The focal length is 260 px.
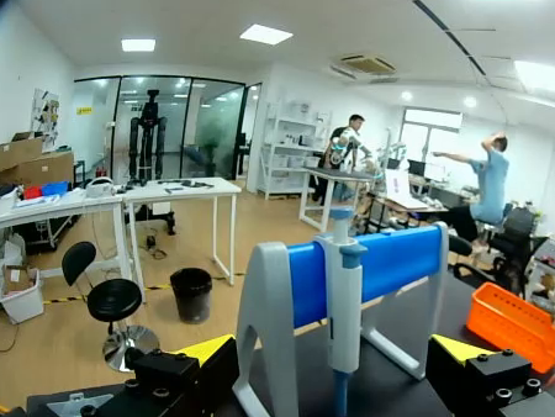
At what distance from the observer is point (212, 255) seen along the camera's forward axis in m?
2.43

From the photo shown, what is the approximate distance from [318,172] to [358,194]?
127.9 centimetres

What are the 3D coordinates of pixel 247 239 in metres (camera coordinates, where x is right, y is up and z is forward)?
(-0.333, -0.336, 2.845)

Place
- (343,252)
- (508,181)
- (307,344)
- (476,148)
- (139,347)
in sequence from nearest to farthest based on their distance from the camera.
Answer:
1. (343,252)
2. (307,344)
3. (139,347)
4. (508,181)
5. (476,148)

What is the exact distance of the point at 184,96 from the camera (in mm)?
5005

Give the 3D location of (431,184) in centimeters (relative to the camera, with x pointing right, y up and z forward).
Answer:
(312.5, 58.4, 475.2)

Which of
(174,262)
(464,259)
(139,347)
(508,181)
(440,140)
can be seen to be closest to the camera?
(139,347)

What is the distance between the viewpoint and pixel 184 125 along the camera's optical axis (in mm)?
5202

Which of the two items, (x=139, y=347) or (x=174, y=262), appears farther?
(x=174, y=262)

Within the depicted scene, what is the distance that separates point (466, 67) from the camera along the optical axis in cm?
242.5

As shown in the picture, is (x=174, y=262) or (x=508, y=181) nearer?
(x=174, y=262)

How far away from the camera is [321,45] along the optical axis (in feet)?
10.71

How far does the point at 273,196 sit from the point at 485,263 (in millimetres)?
3631

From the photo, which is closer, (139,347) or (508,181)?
(139,347)

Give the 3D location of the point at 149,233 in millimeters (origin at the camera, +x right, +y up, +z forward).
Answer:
(-1482, -237, 2756)

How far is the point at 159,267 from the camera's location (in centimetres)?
212.3

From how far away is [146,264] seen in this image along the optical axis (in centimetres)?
213.1

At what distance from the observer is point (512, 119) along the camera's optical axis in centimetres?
316.4

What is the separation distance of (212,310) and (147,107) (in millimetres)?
2200

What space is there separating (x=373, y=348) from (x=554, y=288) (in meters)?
3.78

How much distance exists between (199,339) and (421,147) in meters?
5.97

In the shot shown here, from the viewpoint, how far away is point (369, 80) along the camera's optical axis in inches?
173.88

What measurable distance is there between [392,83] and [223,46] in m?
3.00
